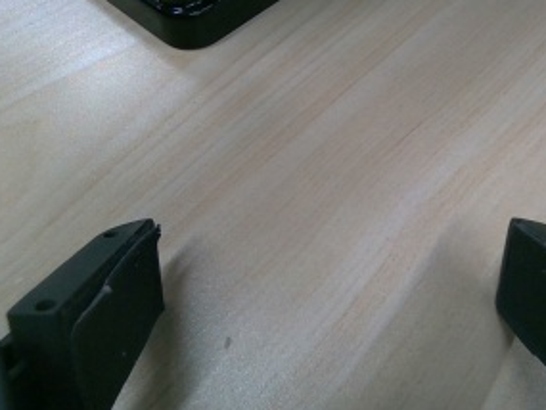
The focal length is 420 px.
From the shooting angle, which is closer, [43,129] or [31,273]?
[31,273]

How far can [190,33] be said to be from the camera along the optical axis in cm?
14.2

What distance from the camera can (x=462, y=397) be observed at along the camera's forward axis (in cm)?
9.1

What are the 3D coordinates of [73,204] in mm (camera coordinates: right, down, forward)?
(-55, 0, 118)

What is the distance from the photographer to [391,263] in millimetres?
107

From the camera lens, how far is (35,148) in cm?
12.8

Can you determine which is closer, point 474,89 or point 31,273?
point 31,273

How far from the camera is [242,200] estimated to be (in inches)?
4.62

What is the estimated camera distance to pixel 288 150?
0.411ft

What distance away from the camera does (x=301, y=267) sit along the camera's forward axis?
0.351 feet

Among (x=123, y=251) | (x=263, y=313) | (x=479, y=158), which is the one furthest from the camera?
(x=479, y=158)

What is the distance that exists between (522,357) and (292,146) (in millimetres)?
82

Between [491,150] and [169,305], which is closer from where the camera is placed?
[169,305]

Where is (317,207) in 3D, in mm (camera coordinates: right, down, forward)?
(12, 1, 115)

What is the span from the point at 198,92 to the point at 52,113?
0.05 meters

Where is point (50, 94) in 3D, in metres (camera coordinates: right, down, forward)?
(-0.072, -0.036, 0.138)

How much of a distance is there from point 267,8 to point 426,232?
103 mm

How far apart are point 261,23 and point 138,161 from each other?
7.0 centimetres

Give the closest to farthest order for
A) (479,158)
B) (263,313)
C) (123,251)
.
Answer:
(123,251)
(263,313)
(479,158)

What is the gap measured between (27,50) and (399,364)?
0.512 feet

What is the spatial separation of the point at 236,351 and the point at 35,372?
4.5 cm

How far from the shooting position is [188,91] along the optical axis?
0.452 feet

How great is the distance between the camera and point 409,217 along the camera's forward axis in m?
0.11
